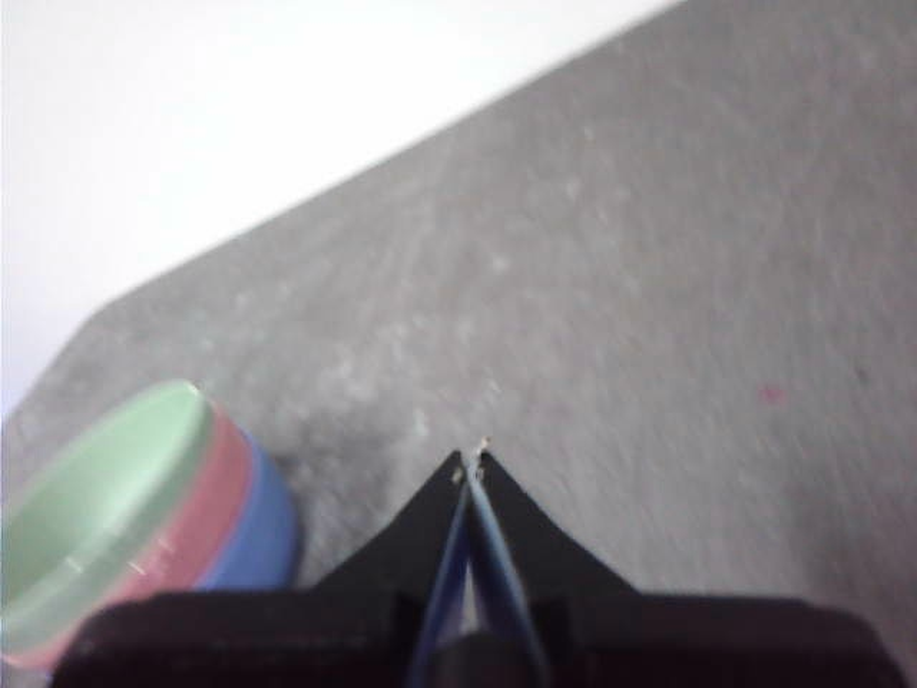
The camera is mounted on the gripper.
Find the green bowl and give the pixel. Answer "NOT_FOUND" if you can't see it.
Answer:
column 101, row 495
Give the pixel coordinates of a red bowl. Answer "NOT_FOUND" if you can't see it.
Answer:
column 181, row 538
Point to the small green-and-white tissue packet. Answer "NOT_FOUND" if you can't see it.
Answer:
NOT_FOUND
